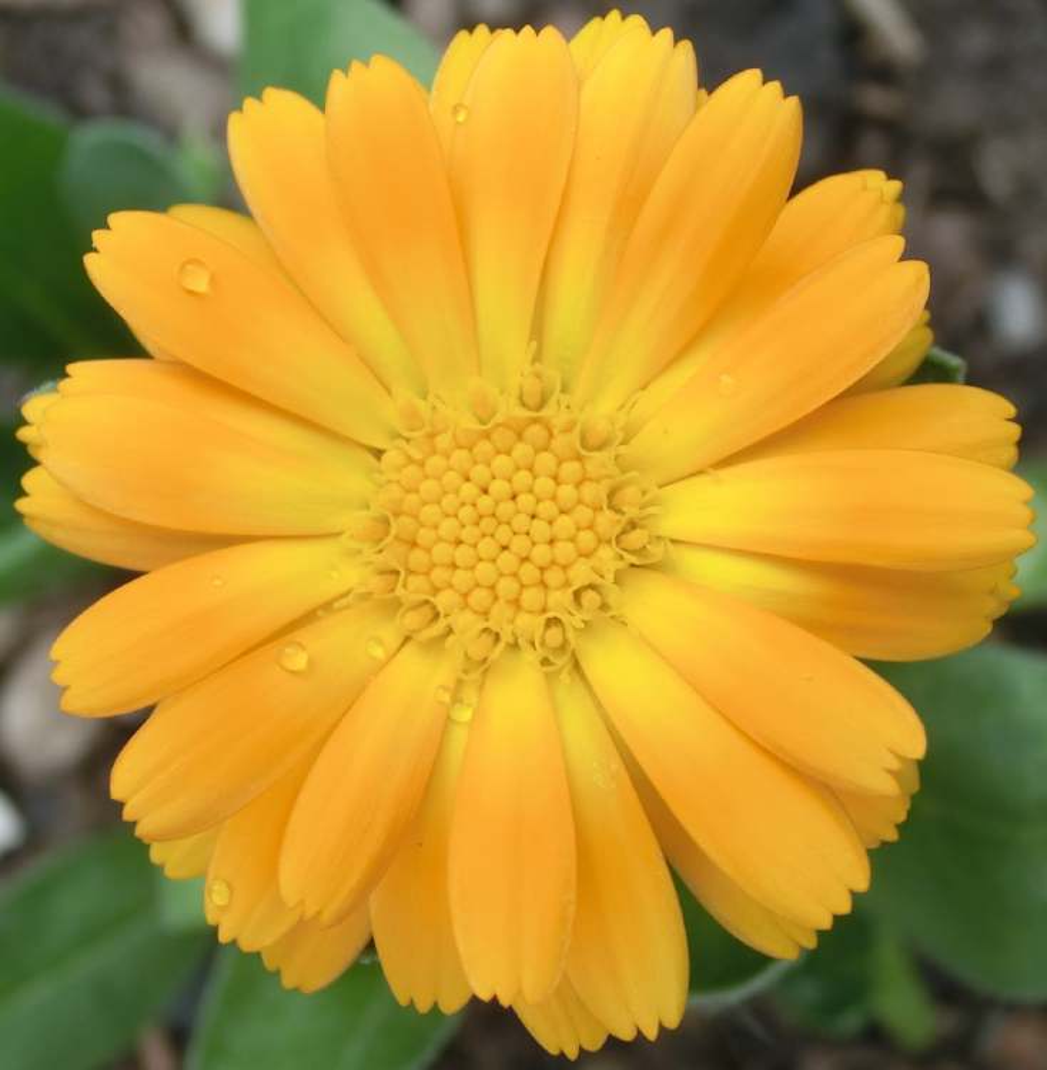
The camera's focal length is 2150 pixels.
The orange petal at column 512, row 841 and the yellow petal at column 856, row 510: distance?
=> 2.8 centimetres
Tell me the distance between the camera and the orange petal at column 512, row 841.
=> 12.5 centimetres
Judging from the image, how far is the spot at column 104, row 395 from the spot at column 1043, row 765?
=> 7.9 centimetres
